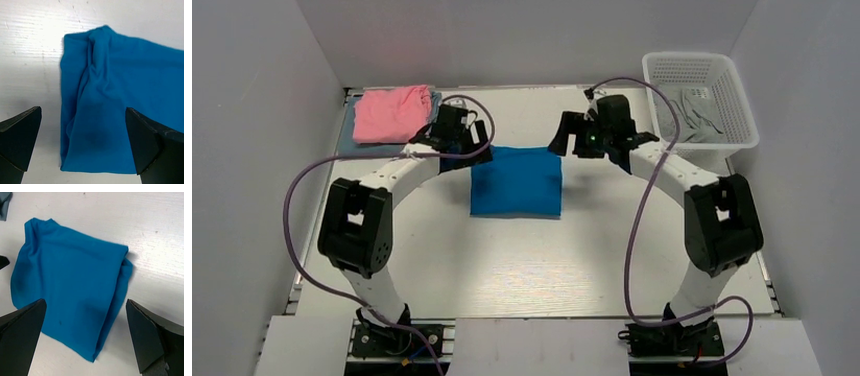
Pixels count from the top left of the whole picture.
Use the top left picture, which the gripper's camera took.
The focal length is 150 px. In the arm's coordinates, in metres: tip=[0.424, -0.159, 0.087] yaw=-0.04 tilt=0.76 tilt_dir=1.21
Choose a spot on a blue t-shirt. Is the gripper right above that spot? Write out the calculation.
Blue t-shirt: at (137, 88)
Where the gripper would land: (71, 97)
Gap right in the picture ≈ 0.092 m
Gap up in the picture ≈ 0.012 m
Picture right, in the arm's axes = (cos(yaw), sin(yaw)) = (cos(-0.04), sin(-0.04)) = (0.999, -0.040)
Picture up, in the arm's axes = (-sin(yaw), cos(yaw)) = (0.040, 0.999)
Move = gap right × picture right + gap up × picture up = 0.092 × (0.999, -0.040) + 0.012 × (0.040, 0.999) = (0.092, 0.008) m
Target = tip + move = (0.424, -0.159) + (0.092, 0.008) = (0.516, -0.151) m
Length of the move = √(0.092² + 0.008²) = 0.092 m
Lined up (within 0.02 m)? 0.092 ≥ 0.02, so no
